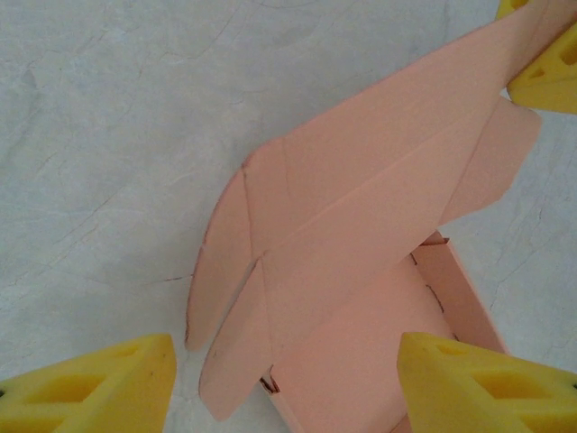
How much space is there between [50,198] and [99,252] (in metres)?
0.039

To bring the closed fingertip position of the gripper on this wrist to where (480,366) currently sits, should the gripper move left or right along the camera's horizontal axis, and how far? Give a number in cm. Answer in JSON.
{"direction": "right", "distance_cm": 3.9}

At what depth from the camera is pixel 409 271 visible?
0.894ft

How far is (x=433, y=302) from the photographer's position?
0.276m

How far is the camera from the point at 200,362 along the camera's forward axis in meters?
0.207

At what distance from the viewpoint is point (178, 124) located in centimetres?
22.2

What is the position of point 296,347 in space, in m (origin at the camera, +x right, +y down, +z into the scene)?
(0.008, 0.085, 0.230)

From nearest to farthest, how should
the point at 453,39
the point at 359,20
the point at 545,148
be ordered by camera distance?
the point at 359,20
the point at 453,39
the point at 545,148

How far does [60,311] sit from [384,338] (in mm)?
207

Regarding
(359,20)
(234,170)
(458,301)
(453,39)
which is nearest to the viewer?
(234,170)

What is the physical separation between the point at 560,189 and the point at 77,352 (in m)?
0.445

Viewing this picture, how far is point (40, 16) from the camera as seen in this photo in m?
0.200

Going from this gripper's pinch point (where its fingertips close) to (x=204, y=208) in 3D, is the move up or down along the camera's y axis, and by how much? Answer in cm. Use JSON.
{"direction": "up", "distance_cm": 4.1}

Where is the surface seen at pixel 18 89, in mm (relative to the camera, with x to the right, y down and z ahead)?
(-144, -70, 191)

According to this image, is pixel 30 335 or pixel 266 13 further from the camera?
pixel 266 13

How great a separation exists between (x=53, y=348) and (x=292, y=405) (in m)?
0.141

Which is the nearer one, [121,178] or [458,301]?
[121,178]

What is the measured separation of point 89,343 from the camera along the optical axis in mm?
187

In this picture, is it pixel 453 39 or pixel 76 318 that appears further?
pixel 453 39

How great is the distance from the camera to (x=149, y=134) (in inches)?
8.42

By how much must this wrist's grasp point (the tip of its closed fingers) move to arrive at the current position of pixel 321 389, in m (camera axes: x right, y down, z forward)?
(0.024, 0.078, 0.140)

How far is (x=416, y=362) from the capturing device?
0.267 ft

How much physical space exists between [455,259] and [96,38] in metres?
0.268

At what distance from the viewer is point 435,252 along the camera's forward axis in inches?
9.86

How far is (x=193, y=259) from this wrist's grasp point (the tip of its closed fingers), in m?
0.134

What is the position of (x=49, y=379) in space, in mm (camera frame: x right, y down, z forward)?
(-45, 31, 68)

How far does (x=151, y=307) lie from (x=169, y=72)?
145 millimetres
